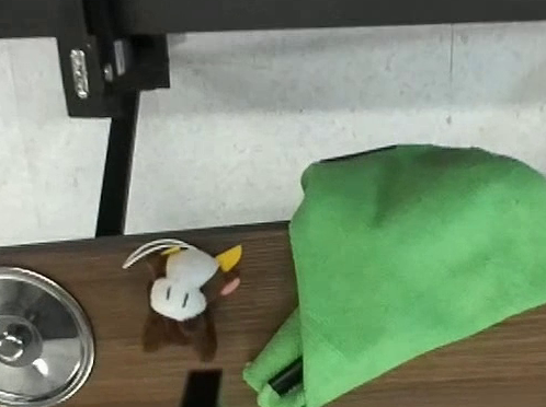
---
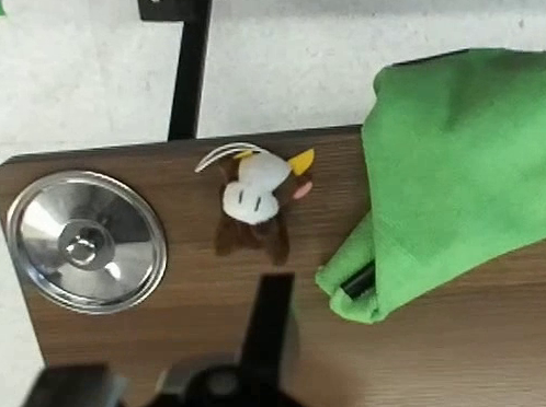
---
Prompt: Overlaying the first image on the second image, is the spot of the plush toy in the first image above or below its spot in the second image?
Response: below

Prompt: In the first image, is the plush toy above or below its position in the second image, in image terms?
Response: below

